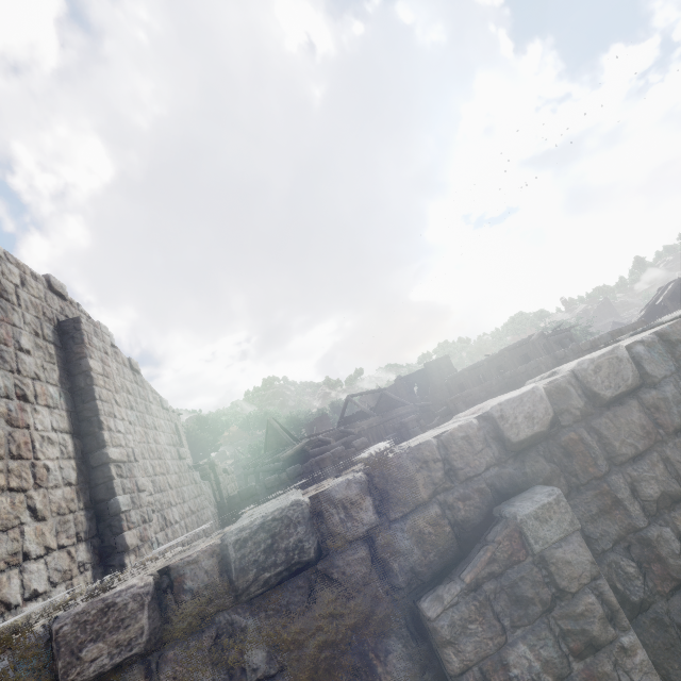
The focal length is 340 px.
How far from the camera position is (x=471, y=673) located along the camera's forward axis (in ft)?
7.06

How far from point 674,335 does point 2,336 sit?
9318 mm

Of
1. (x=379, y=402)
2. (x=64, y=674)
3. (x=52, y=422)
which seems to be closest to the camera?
(x=64, y=674)

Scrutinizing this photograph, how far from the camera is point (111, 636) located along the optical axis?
2.16 m

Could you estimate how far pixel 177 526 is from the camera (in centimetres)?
987

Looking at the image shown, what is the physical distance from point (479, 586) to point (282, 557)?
137cm

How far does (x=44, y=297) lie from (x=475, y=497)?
29.2ft

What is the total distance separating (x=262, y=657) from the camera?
7.55ft

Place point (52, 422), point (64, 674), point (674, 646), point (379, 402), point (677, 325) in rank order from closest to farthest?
point (64, 674), point (674, 646), point (677, 325), point (52, 422), point (379, 402)

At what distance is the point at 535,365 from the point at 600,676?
848 inches

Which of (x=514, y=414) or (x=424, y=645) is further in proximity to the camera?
(x=514, y=414)

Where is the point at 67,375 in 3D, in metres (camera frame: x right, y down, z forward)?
(-5.67, 0.72, 7.07)

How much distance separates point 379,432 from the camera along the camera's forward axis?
32844 mm

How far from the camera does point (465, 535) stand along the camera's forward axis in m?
2.71

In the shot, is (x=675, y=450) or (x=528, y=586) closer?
(x=528, y=586)

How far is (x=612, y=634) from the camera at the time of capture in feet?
7.59

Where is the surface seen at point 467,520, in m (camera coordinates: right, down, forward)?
(1.03, 1.46, 2.75)

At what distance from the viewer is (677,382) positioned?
3.42 m

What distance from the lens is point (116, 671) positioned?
217cm

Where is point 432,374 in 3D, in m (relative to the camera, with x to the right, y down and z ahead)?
(11.89, 4.33, 44.00)

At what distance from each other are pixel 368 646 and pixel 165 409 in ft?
39.5

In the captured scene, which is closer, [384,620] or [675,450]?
[384,620]

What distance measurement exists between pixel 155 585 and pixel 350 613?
54.1 inches
